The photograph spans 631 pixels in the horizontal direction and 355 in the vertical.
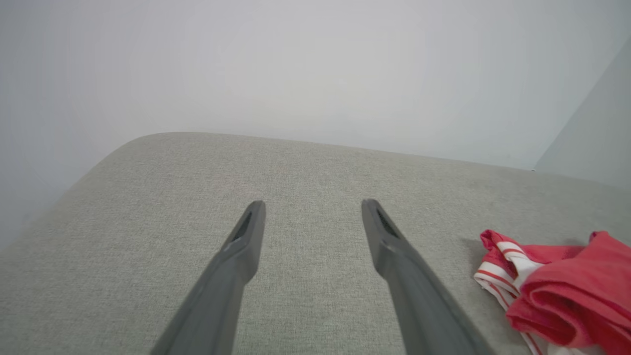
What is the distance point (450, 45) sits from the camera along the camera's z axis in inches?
18.72

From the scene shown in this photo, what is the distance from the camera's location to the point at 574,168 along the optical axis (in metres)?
0.651

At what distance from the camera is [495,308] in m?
0.205

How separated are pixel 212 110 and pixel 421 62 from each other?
0.455m

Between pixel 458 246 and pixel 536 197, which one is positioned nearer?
pixel 458 246

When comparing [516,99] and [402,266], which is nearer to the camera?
[402,266]

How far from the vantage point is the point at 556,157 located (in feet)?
2.102

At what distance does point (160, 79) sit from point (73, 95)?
0.588 feet

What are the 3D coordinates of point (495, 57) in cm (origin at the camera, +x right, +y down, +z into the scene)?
(39.2, -23.7, 49.4)

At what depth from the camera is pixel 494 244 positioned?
234mm

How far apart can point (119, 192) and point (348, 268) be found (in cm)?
27.2

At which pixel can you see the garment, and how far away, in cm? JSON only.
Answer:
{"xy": [552, 286], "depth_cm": 15.7}

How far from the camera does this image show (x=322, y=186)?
0.323 meters

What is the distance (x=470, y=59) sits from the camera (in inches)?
19.48

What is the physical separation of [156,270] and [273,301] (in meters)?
0.105

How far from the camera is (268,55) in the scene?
0.474 metres

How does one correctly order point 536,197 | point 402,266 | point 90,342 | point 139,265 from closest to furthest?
1. point 402,266
2. point 90,342
3. point 139,265
4. point 536,197

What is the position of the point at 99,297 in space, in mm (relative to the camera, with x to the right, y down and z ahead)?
(-166, 100, 181)
